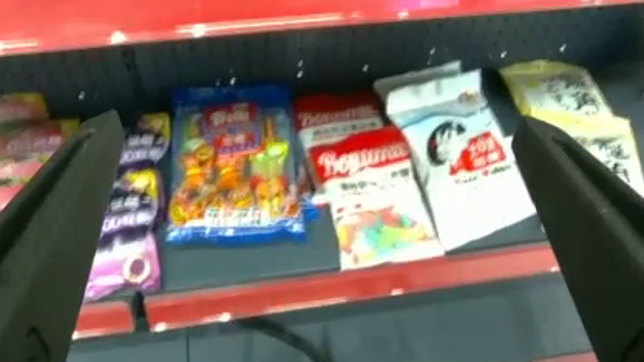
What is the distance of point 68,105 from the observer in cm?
68.9

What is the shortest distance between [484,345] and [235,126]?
25.45 inches

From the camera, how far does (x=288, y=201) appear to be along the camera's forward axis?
0.614 m

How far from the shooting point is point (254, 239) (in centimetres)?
59.9

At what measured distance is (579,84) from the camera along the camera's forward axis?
0.781 meters

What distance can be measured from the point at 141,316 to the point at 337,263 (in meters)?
0.235

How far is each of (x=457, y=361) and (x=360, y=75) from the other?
1.843ft

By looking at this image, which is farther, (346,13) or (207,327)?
(207,327)

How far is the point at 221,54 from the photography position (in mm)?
676

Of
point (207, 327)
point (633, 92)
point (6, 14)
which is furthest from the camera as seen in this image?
point (207, 327)

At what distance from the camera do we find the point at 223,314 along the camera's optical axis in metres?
0.592

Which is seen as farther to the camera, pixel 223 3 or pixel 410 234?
pixel 410 234

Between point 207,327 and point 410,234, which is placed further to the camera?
point 207,327

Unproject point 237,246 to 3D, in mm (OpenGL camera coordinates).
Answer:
(-102, -78, -603)

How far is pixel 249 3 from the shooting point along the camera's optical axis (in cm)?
25.4

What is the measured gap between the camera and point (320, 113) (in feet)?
2.371

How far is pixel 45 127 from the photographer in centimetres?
66.8

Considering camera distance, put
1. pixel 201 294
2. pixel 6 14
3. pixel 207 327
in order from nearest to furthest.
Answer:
pixel 6 14 → pixel 201 294 → pixel 207 327

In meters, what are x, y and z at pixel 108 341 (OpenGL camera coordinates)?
(-0.390, -0.292, -0.912)

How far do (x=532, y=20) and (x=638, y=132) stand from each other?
0.738 ft

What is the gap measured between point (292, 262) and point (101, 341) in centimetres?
51.9

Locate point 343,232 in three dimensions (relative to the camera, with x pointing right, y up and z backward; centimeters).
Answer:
(2.4, -6.2, -61.7)

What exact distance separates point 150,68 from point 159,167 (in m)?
0.138
